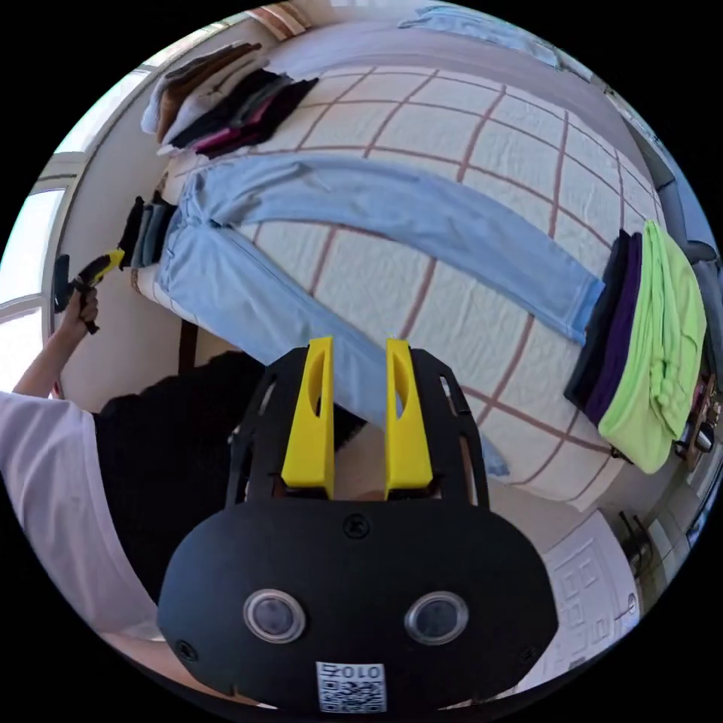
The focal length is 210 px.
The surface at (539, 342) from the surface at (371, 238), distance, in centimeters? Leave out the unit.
39.8
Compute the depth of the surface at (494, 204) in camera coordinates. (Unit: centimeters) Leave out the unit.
29.4
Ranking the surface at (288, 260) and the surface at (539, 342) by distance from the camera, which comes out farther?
surface at (288, 260)
